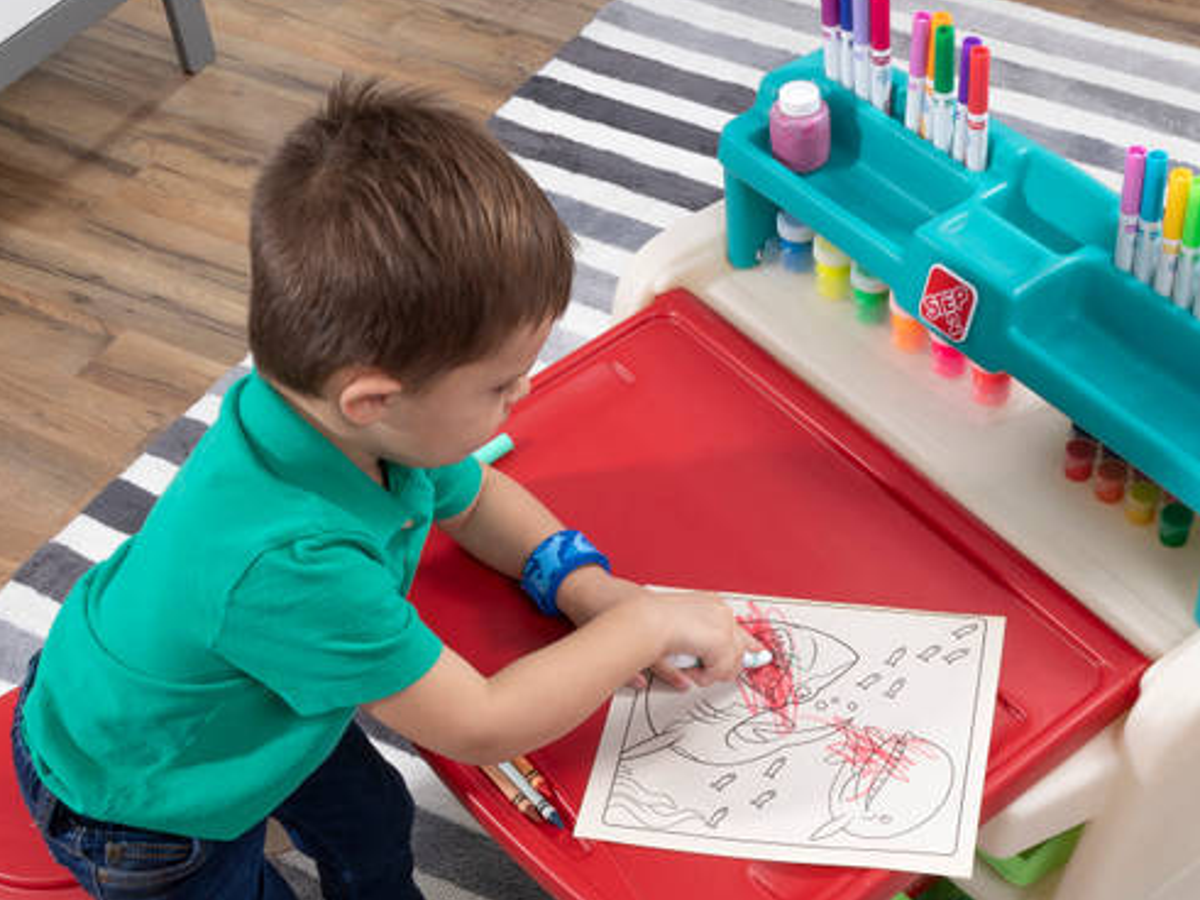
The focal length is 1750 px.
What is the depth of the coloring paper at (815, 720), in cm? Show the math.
Opposite edges: (605, 715), (990, 747)
Real span parallel to the image plane ~ 22.5 cm
Span in pixels = sqrt((990 - 605)**2 + (747 - 715)**2) = 386 px
Distance from the camera = focal length * real span / span in pixels = 1750 * 22.5 / 386 = 102.0 cm
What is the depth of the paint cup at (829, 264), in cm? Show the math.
Opposite edges: (829, 242), (834, 301)
Real span parallel to the image plane ~ 4.1 cm
Span in pixels = sqrt((834 - 829)**2 + (301 - 242)**2) = 59 px
Distance from the camera = focal length * real span / span in pixels = 1750 * 4.1 / 59 = 121.6 cm
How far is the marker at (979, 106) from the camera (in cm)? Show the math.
Opposite edges: (980, 43), (976, 171)
Real span parallel to the image plane ~ 8.1 cm
Span in pixels = sqrt((980 - 976)**2 + (171 - 43)**2) = 128 px
Distance from the camera = focal length * real span / span in pixels = 1750 * 8.1 / 128 = 110.7 cm
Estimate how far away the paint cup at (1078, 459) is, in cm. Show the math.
Opposite edges: (1079, 431), (1079, 483)
Real span parallel to the image plane ~ 3.4 cm
Span in pixels = 483 - 431 = 52 px
Distance from the camera = focal length * real span / span in pixels = 1750 * 3.4 / 52 = 114.4 cm
